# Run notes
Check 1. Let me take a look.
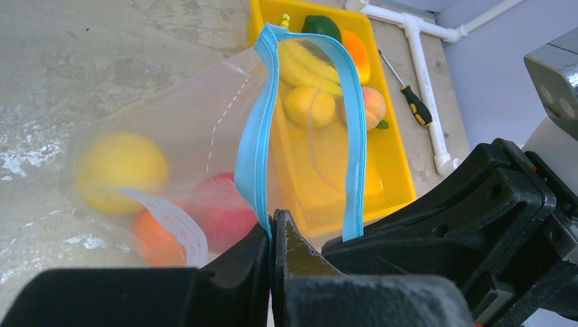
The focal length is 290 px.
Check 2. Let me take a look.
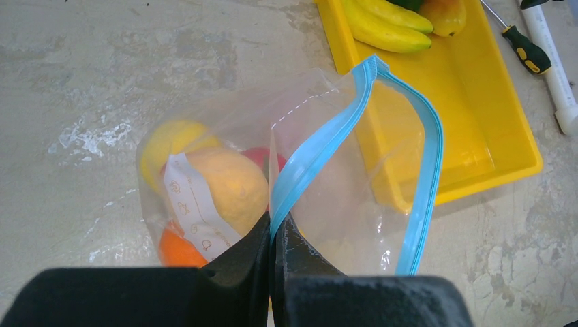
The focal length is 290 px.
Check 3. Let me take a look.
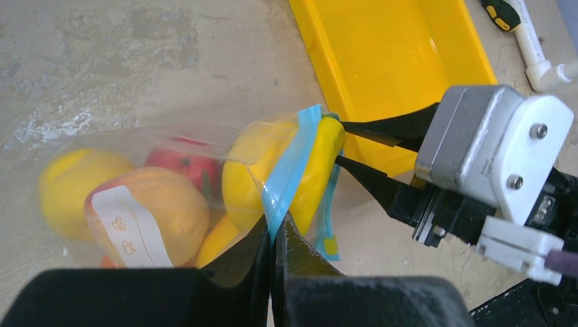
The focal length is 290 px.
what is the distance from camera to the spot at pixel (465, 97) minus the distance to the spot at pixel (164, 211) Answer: -88 millimetres.
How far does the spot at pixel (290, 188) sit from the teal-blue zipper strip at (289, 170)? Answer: 10 millimetres.
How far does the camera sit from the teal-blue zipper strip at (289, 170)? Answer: 141 millimetres.
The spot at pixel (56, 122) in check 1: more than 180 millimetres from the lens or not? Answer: Yes.
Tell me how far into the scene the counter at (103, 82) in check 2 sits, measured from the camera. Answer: 321 millimetres.
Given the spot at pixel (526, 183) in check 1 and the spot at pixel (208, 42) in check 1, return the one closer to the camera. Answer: The spot at pixel (526, 183) in check 1.
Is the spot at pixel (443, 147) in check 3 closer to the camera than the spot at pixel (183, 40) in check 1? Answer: Yes.
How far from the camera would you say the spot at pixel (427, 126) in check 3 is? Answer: 172 millimetres.
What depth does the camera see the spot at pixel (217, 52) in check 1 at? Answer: 452 millimetres.
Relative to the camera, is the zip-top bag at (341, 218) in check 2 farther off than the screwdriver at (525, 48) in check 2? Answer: No.
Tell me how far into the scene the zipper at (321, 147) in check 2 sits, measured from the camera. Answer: 121 millimetres.
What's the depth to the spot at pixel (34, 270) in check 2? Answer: 269 millimetres.
